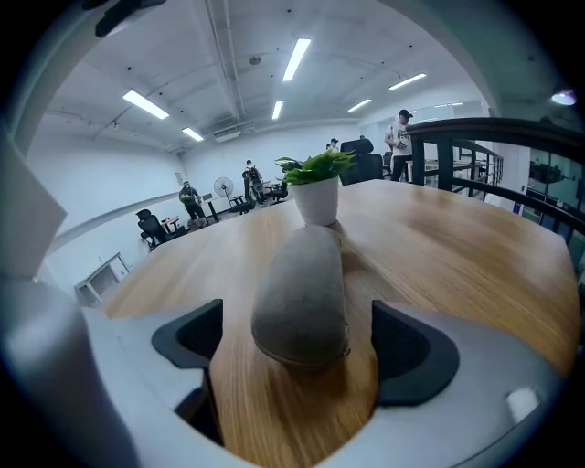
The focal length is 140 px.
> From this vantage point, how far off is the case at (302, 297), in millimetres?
79 mm
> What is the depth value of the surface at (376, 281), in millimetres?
136 mm
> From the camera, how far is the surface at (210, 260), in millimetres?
269 mm
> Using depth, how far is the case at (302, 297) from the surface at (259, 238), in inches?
10.0 in
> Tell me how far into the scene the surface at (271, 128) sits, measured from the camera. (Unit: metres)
4.622 m
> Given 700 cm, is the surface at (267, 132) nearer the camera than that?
yes
